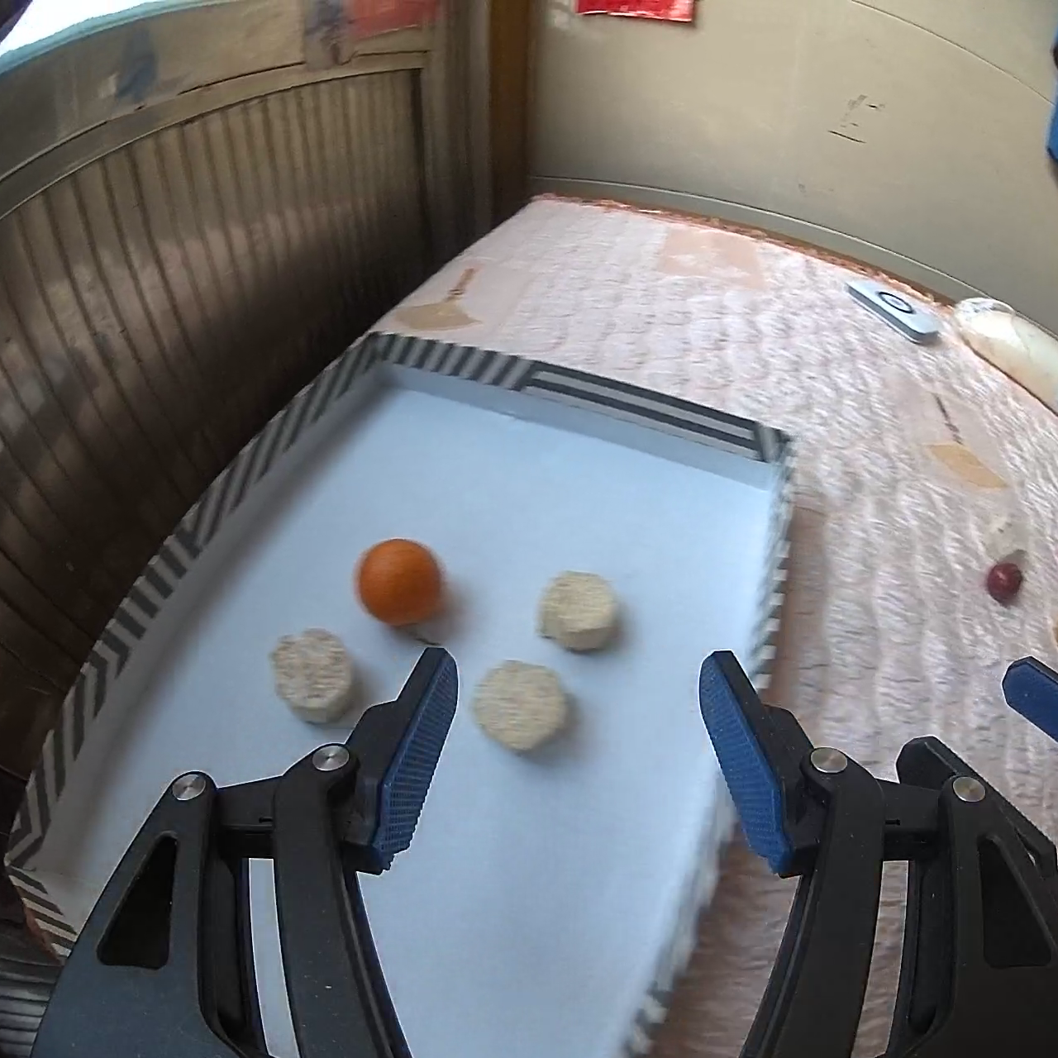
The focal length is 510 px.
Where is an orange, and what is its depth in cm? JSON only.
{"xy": [397, 579], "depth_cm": 16.5}
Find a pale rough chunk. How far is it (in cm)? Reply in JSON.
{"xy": [521, 707], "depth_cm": 15.2}
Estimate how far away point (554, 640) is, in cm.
18.6
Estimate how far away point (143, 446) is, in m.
0.252
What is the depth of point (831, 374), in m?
0.317
